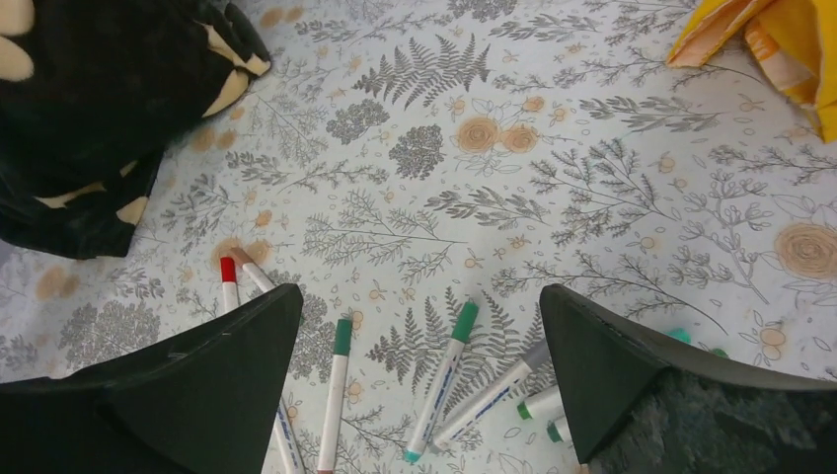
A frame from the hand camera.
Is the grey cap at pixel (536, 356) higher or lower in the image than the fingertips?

Lower

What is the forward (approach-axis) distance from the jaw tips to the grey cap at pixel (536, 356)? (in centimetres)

Approx. 4.9 cm

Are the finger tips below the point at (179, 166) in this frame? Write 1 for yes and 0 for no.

1

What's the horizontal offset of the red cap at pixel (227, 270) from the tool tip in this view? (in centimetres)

Left by 19.9 cm

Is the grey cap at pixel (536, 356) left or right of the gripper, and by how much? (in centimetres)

Right by 8.1 cm

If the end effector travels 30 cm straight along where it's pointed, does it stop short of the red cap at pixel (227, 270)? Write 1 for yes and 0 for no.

0

